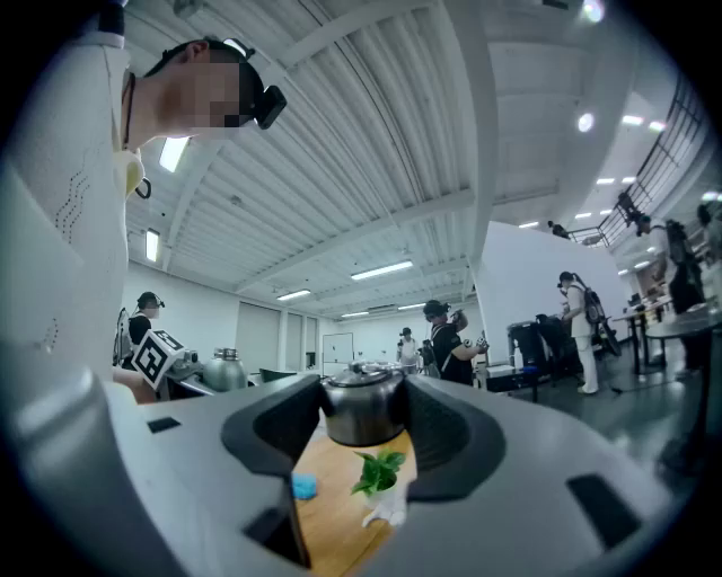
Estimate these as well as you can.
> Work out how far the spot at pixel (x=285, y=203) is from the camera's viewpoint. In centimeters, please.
Approximately 180.9 centimeters
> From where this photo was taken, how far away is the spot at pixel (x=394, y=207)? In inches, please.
Approximately 79.3 inches
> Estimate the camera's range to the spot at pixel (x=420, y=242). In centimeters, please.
Approximately 270.7 centimeters
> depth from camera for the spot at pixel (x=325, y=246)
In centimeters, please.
Approximately 253.2 centimeters
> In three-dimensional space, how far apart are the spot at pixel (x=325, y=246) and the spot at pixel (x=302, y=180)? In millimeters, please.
Approximately 1091 millimeters
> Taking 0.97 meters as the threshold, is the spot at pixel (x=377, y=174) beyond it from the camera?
Yes
